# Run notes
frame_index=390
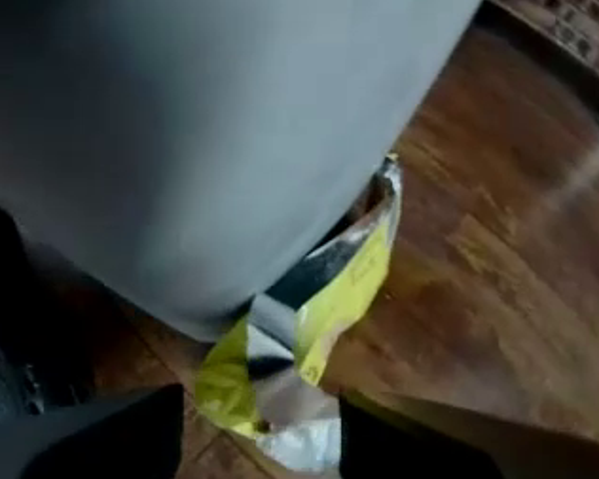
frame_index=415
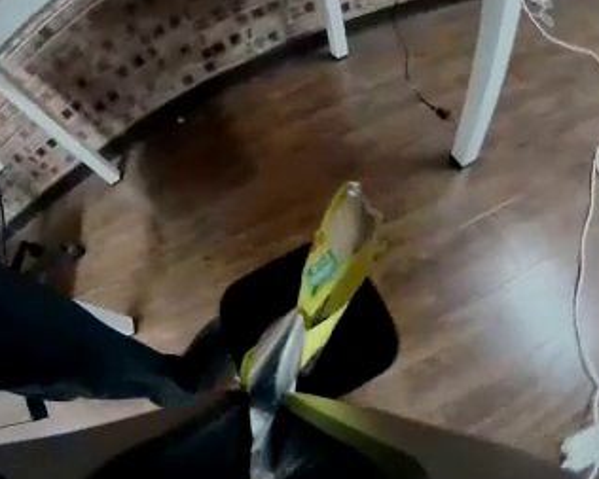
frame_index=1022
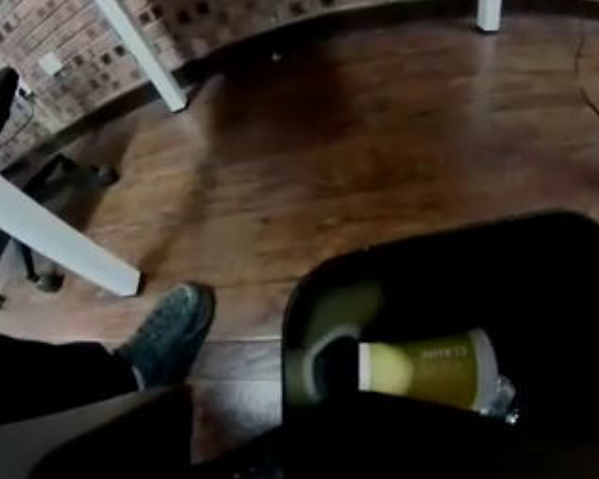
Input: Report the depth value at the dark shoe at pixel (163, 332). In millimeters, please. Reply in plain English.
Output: The camera is 411 millimetres from the dark shoe at pixel (163, 332).
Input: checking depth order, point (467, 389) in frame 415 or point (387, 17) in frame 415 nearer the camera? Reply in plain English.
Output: Point (467, 389) in frame 415 is closer.
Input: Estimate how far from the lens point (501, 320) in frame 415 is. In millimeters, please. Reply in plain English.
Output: I'd say 573 millimetres.
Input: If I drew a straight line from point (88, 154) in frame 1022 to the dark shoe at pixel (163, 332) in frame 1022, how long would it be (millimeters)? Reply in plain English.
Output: roughly 1039 millimetres
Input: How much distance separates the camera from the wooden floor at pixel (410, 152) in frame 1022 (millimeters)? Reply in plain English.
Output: Its depth is about 579 millimetres.
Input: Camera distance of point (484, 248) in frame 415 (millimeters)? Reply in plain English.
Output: 651 millimetres.
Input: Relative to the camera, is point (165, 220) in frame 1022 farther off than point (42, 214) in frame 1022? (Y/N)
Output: Y
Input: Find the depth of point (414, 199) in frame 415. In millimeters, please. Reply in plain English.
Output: Its depth is about 746 millimetres.
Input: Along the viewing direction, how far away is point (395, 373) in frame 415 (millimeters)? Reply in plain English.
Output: It's about 579 millimetres away.
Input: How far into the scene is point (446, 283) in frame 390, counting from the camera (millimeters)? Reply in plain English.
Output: Its depth is about 272 millimetres.
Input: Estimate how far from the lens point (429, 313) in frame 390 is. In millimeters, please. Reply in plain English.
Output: Maybe 255 millimetres.
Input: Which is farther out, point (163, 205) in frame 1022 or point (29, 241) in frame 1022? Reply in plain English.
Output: Point (163, 205) in frame 1022.
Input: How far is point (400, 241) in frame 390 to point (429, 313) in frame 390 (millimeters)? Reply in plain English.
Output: Estimated: 76 millimetres.
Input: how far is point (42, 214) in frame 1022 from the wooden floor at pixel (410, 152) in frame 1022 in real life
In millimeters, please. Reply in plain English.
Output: Roughly 700 millimetres in a straight line.
